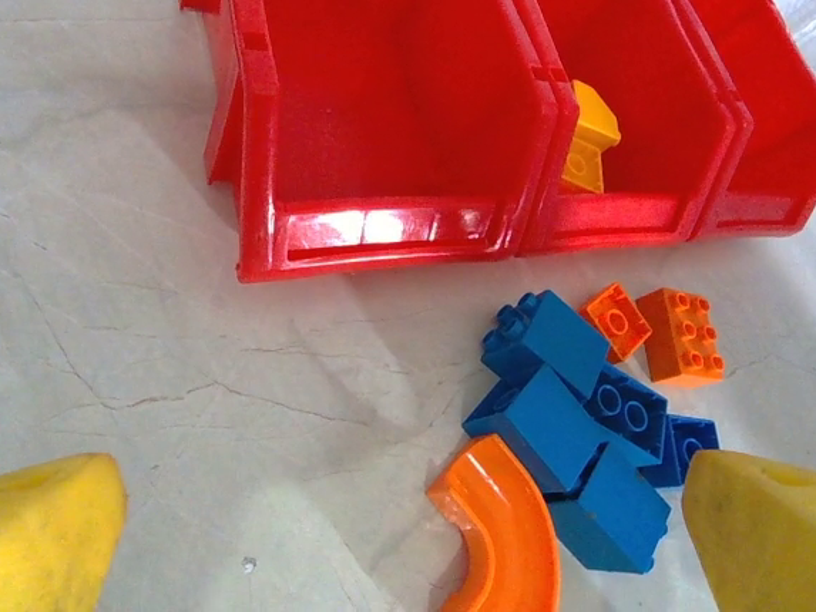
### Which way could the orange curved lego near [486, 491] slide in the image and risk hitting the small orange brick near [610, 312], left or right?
Right

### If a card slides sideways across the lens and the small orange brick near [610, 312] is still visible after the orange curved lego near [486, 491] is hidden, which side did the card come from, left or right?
Left

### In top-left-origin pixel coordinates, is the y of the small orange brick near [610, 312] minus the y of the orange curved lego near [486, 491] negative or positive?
Negative

